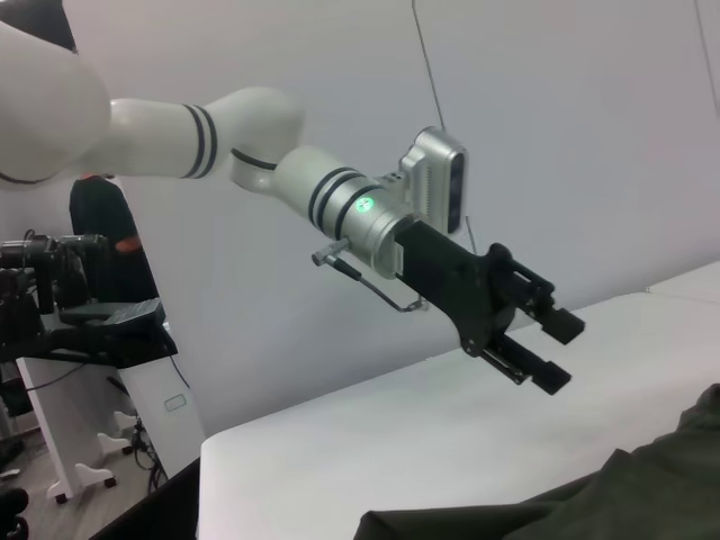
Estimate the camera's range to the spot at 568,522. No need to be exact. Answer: ~16 in
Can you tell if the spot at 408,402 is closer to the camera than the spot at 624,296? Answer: Yes
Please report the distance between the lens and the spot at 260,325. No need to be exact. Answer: ~34 in
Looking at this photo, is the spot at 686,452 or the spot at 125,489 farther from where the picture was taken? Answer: The spot at 125,489
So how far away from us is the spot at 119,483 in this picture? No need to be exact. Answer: ~119 in
